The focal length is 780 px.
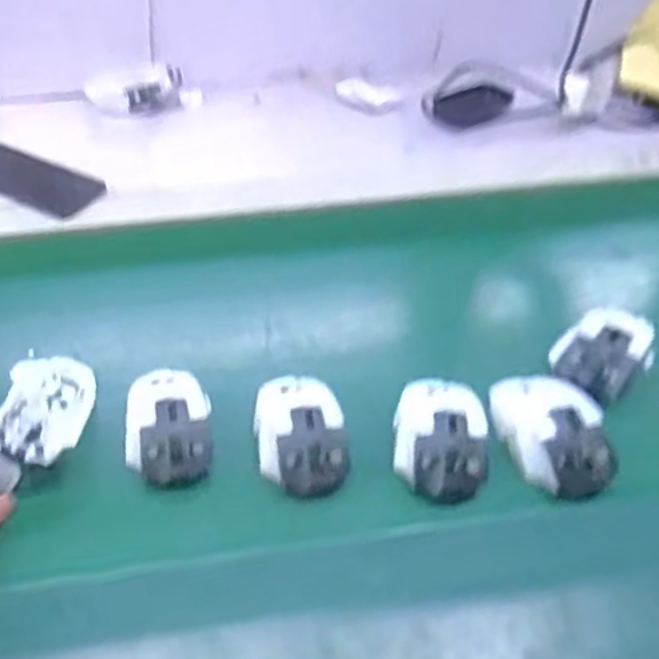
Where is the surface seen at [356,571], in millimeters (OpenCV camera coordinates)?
(17, 176, 561)

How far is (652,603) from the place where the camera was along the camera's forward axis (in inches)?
23.37

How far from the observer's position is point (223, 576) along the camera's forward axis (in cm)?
53.9

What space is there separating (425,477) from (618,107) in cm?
65.5

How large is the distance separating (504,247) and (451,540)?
338 millimetres

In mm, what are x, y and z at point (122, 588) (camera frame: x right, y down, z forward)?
(-145, 182, 515)

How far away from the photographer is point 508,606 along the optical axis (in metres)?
0.568

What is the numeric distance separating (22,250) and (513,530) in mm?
514

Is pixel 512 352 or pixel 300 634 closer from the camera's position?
pixel 300 634

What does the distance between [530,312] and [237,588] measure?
0.424 meters

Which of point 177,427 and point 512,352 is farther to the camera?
point 512,352

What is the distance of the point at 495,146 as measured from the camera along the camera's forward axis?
98.7 cm

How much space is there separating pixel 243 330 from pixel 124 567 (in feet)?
0.891

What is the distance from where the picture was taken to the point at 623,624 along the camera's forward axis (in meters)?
0.578

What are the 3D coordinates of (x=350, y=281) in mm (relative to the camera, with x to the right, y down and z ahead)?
(15, -42, 755)

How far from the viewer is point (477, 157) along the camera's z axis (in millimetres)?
976

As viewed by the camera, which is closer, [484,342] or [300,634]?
[300,634]

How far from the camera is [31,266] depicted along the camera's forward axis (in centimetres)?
73.8

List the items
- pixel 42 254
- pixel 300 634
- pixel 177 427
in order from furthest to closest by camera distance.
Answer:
pixel 42 254
pixel 177 427
pixel 300 634

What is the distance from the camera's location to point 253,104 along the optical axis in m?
1.003

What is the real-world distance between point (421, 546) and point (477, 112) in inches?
23.79

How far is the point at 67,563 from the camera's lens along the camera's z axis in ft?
1.697

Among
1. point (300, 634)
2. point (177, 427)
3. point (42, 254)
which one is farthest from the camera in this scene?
point (42, 254)
